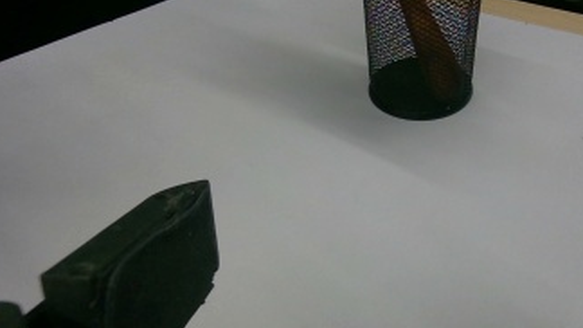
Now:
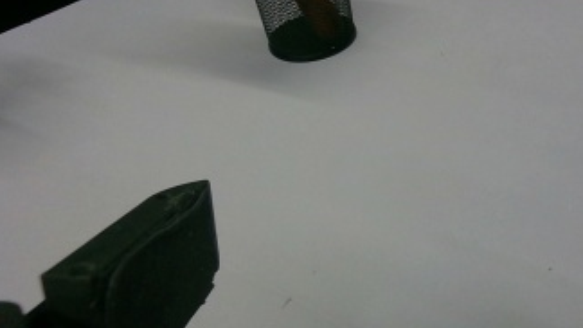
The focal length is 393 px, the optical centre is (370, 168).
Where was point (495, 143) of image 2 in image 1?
out of view
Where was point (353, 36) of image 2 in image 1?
[469, 96]
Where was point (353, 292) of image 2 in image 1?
out of view
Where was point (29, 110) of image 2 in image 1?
[100, 131]
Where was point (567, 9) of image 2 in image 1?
out of view
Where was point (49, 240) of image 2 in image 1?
hidden
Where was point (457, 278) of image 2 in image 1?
out of view
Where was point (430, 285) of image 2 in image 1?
out of view
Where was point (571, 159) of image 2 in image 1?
out of view
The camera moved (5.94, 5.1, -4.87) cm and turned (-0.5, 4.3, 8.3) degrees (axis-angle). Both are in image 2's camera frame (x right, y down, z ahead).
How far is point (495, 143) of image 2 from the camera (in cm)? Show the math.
Match in image 1: out of view, so can't triangulate
Depth by eye ~ 24.3 cm
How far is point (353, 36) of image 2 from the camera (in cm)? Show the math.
Match in image 1: (469, 96)
Lens distortion: small
Without the rotation = (469, 96) rotated by (0.5, -4.3, -8.3) degrees = (427, 82)
Disparity in x = 427 - 353 = 74 px
Pixels from centre = 427 - 370 = 57 px
Depth = (focal length * move right - pixels from centre * move ahead) / disparity = (393 * 5.94 - 57 * (-4.87)) / 74 = (2334.42 - (-277.59)) / 74 = 2612.01 / 74 = 35.3 cm
